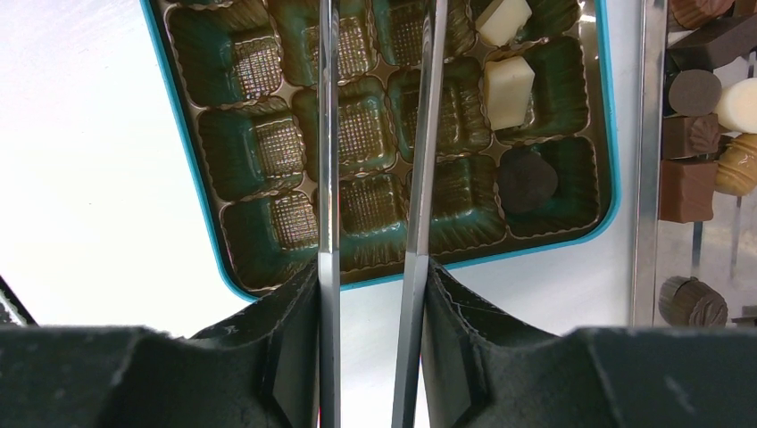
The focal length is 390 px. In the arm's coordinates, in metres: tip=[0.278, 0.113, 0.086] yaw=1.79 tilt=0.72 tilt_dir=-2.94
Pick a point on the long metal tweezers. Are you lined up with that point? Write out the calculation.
Long metal tweezers: at (329, 134)
Where the gripper would land if it went straight down: (371, 222)
Error right in the image: about -0.012 m
Error up in the image: about 0.046 m
Image right, in the arm's axes = (cos(yaw), sin(yaw)) = (cos(1.79), sin(1.79)) = (-0.217, 0.976)
Image up, in the arm's axes = (-sin(yaw), cos(yaw)) = (-0.976, -0.217)
Move = error right * image right + error up * image up = -0.012 * (-0.217, 0.976) + 0.046 * (-0.976, -0.217) = (-0.042, -0.022) m
Goal = tip + move = (0.278, 0.113) + (-0.042, -0.022) = (0.236, 0.091) m
Length of the move = sqrt((-0.042)^2 + (-0.022)^2) = 0.047 m
Lined up (within 0.02 m)? 0.047 >= 0.02, so no
